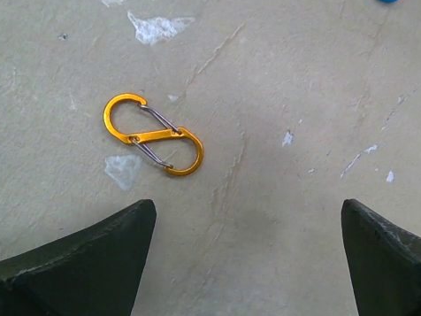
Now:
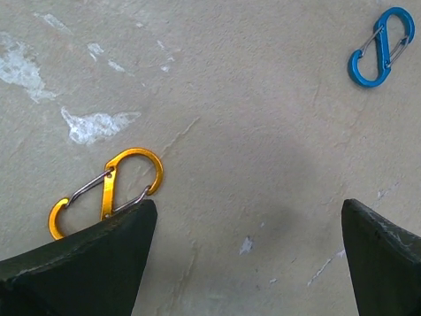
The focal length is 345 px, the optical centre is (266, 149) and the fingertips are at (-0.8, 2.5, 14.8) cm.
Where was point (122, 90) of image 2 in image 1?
out of view
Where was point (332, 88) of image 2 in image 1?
[356, 3]
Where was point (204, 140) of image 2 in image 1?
[249, 44]
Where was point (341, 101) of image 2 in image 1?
[365, 14]
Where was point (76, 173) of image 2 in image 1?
[142, 69]
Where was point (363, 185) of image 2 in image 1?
[385, 90]
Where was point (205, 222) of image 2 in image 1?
[252, 116]
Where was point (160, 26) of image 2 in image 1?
out of view
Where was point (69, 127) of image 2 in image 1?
[135, 29]
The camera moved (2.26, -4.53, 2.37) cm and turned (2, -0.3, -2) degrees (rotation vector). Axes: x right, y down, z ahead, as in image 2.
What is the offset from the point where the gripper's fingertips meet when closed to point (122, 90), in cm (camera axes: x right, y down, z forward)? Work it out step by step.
Same point in image 1: out of view, so can't triangulate
Estimated depth ≈ 15.0 cm
Right of the camera = (x - centre x) · depth / focal length = (122 - 266) · 15.0 / 345 = -6.3 cm
Down from the camera = (y - centre y) · depth / focal length = (90 - 149) · 15.0 / 345 = -2.6 cm
From the fingertips = (right, down, depth) - fingertips = (-6.3, -2.6, 15.0) - (-0.8, 2.5, 14.8) = (-5.5, -5.1, 0.2) cm
Is that point where the fingertips would close? no
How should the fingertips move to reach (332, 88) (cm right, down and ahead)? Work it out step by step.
Same point in image 1: (356, 3)
Lens distortion: small
Corrected for the turn = (356, 3) rotated by (-2, 0.3, 2) degrees = (361, 20)
Parallax in y = 20 - 88 = -68 px
Pixels from centre = 20 - 149 = -129 px
Depth = (focal length · move down - pixels from centre · move ahead) / parallax = (345 · (-4.53) - (-129) · 2.37) / (-68) = (-1562.85 - (-305.73)) / (-68) = -1257.12 / (-68) = 18.5 cm
Right of the camera = (x - centre x) · depth / focal length = (332 - 266) · 18.5 / 345 = 3.5 cm
Down from the camera = (y - centre y) · depth / focal length = (88 - 149) · 18.5 / 345 = -3.3 cm
From the fingertips = (right, down, depth) - fingertips = (3.5, -3.3, 18.5) - (-0.8, 2.5, 14.8) = (4.3, -5.8, 3.7) cm
Is that point where the fingertips would close? no
